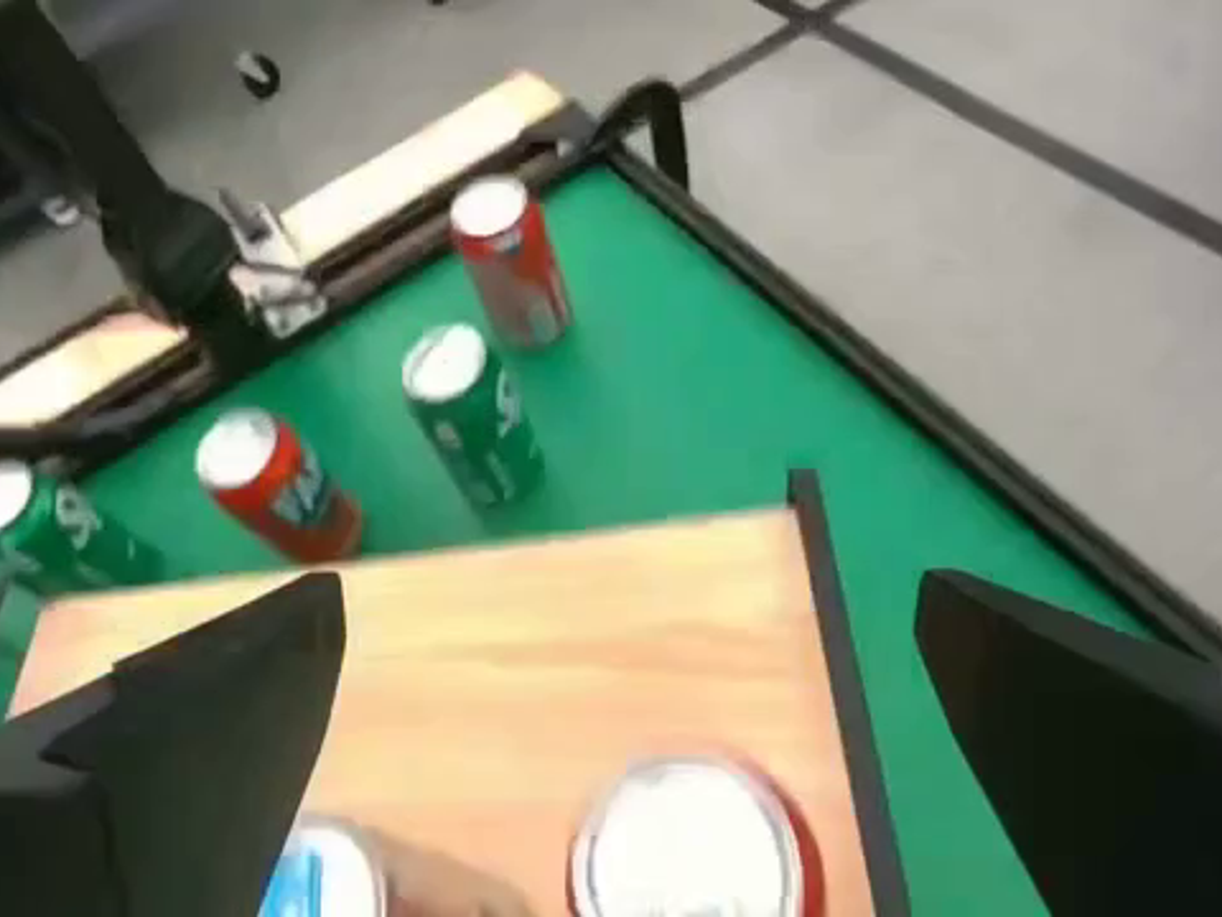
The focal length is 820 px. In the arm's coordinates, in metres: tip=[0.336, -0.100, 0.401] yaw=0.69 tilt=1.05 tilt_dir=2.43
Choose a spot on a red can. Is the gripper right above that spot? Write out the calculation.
Red can: pixel (686, 841)
Spot straight below the gripper: (729, 829)
Gap right in the image ≈ -0.011 m
Gap up in the image ≈ -0.002 m
Image right, in the arm's axes = (cos(yaw), sin(yaw)) = (cos(0.69), sin(0.69)) = (0.771, 0.637)
Image up, in the arm's axes = (-sin(yaw), cos(yaw)) = (-0.637, 0.771)
Move = gap right × image right + gap up × image up = -0.011 × (0.771, 0.637) + (-0.002) × (-0.637, 0.771) = (-0.007, -0.009) m
New position = tip + move = (0.336, -0.100) + (-0.007, -0.009) = (0.329, -0.109) m
Distance to move = √((-0.007)² + (-0.009)²) = 0.011 m
Lined up (within 0.02 m)? 0.011 < 0.02, so yes
